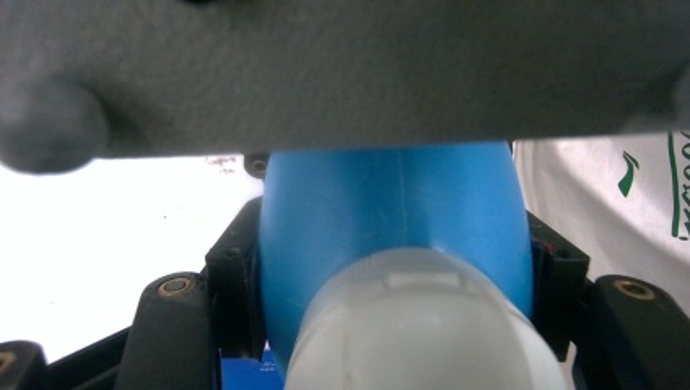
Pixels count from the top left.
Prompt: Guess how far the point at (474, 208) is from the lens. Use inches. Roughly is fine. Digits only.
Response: 3

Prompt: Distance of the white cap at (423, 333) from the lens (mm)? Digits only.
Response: 51

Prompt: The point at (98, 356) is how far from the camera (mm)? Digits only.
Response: 63

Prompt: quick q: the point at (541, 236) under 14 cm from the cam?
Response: yes

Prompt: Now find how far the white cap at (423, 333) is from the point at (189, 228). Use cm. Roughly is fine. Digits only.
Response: 35

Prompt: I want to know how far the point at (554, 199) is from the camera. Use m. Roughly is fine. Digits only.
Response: 0.40

